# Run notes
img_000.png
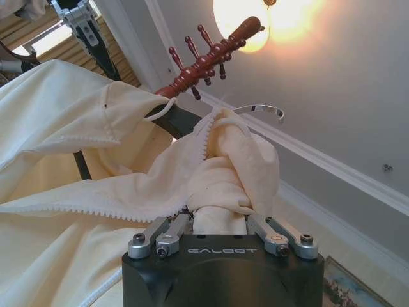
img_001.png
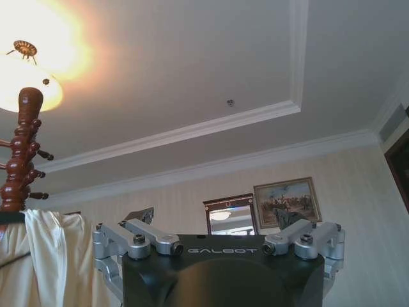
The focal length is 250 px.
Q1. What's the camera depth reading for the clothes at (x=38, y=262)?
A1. 1.9 ft.

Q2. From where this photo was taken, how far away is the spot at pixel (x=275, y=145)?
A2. 12.0 ft.

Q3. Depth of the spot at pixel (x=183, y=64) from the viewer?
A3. 7.1 ft.

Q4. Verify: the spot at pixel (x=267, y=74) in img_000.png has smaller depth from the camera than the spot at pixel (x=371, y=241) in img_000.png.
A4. Yes.

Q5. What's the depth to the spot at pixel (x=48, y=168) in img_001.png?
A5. 12.1 ft.

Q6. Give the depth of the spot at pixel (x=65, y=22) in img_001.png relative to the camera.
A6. 5.5 ft.

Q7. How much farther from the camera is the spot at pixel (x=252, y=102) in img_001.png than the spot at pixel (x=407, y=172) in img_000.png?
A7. 2.0 ft.

